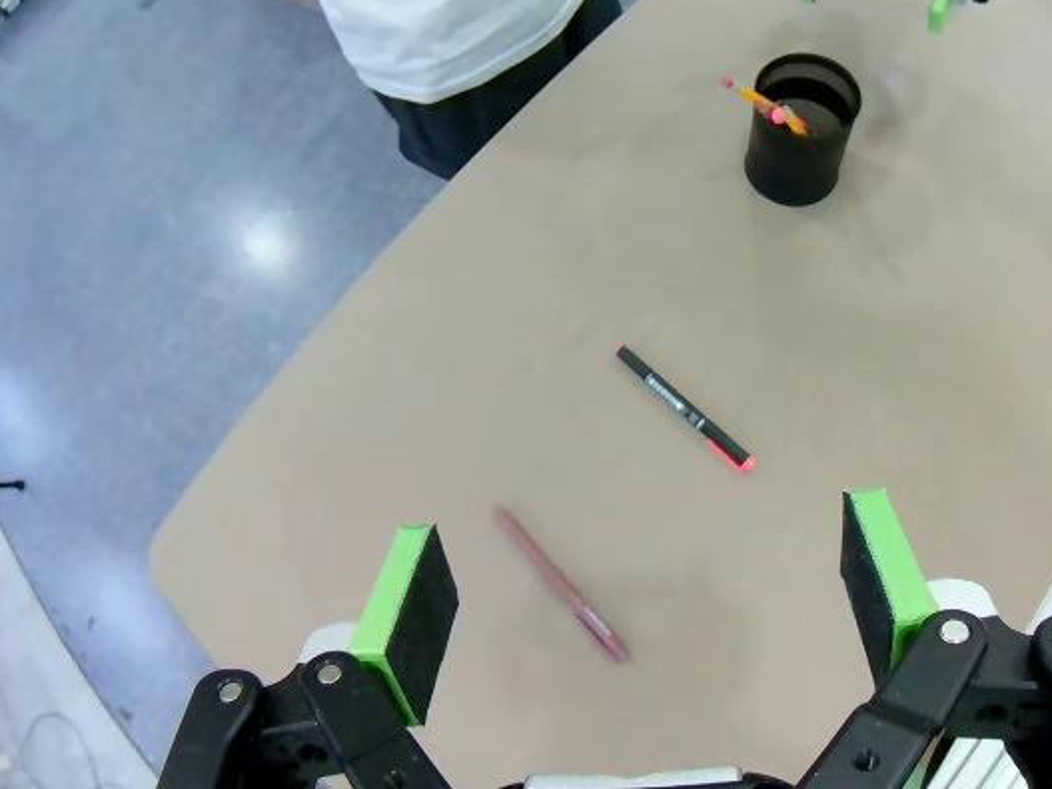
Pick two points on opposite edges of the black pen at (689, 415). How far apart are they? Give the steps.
Real size ≈ 13.5 cm
Edge pixels: (617, 352), (753, 470)
Apparent size = √((753 - 617)² + (470 - 352)²) = 180 px
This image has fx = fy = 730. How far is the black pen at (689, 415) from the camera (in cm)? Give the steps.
Depth = focal length × real size / apparent size = 730 × 13.5 / 180 = 54.8 cm
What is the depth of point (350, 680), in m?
0.10
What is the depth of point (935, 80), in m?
0.64
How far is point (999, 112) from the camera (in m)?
0.62
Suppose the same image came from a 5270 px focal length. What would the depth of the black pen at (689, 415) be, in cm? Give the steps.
Depth = focal length × real size / apparent size = 5270 × 13.5 / 180 = 395.2 cm
